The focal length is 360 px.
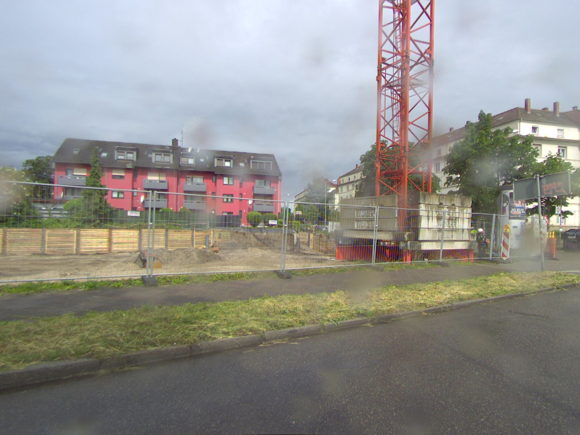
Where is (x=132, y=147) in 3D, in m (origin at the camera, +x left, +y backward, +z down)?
(24.05, -54.23, -10.30)

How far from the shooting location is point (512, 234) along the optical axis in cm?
2263

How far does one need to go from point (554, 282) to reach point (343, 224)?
33.5 feet

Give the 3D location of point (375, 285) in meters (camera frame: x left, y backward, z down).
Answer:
(-1.89, -7.91, 1.45)

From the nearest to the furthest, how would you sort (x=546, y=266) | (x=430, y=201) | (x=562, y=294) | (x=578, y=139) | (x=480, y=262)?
(x=562, y=294) → (x=546, y=266) → (x=480, y=262) → (x=430, y=201) → (x=578, y=139)

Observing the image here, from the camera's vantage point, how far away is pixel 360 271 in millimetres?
10389

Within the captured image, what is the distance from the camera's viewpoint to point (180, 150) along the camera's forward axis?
56645 mm

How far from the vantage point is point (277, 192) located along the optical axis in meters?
61.1

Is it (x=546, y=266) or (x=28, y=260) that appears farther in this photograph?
(x=28, y=260)

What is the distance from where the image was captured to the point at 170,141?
199ft

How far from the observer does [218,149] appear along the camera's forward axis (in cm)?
6338

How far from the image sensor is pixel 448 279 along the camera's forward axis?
9220 millimetres

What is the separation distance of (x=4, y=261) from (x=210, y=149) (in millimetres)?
39943

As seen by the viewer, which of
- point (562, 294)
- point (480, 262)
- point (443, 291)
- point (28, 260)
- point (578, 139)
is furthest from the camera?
point (578, 139)

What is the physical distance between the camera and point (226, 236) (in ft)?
152

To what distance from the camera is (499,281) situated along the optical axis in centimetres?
941

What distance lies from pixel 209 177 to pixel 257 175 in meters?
7.86

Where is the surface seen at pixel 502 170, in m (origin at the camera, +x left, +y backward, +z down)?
(-14.60, -24.78, -3.12)

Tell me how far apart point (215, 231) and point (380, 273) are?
1474 inches

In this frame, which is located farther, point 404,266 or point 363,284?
point 404,266

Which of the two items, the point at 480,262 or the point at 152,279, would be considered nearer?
the point at 152,279

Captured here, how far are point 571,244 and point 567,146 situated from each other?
30.0 m

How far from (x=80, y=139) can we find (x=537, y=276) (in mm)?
62441
